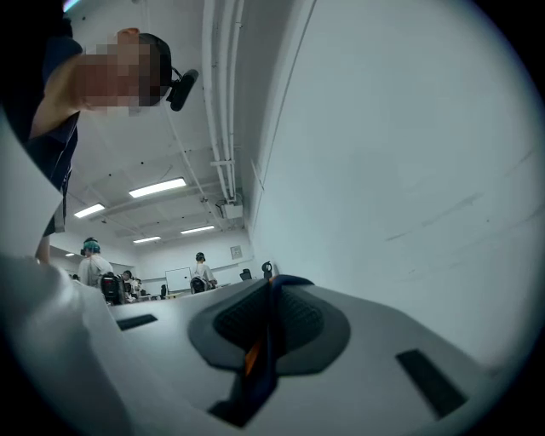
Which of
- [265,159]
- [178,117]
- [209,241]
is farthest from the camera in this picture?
[209,241]

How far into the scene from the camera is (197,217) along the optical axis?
450.6cm

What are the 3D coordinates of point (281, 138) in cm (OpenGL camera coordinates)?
(8.7, 64.5, -97.2)

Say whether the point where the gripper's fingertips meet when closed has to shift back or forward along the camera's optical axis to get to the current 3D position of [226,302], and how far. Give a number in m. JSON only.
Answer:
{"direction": "back", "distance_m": 0.043}

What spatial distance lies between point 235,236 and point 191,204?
97.92 inches

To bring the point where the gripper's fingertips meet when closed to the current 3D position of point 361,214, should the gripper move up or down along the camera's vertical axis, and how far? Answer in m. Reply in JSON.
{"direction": "up", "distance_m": 0.057}

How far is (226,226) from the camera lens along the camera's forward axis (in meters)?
5.546

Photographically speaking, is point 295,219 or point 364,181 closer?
point 364,181

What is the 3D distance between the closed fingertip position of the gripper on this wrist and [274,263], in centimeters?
210.5

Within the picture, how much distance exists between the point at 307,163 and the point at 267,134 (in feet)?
2.574

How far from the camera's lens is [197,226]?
4655mm

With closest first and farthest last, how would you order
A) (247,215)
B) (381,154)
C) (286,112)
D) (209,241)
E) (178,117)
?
(381,154) → (286,112) → (178,117) → (247,215) → (209,241)

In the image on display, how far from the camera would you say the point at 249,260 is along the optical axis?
17.827 feet

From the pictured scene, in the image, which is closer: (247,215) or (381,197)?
(381,197)

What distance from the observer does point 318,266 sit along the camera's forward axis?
32.85 inches

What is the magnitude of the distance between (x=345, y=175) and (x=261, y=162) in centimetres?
137.8

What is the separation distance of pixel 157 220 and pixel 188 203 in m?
1.620

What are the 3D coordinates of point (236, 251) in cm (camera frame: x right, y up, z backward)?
(-153.7, -161.3, -542.1)

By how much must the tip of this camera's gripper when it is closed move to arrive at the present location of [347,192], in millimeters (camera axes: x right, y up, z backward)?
(343, 155, -397)

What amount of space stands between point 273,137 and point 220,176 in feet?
4.721

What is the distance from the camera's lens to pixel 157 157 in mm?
2080

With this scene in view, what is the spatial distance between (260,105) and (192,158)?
6.830ft

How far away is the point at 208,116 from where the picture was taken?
1.155m

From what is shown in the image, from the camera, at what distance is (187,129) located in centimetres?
194.3

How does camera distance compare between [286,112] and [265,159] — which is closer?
[286,112]

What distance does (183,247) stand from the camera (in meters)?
4.837

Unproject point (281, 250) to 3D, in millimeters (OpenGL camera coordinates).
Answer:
(132, -452, -1579)
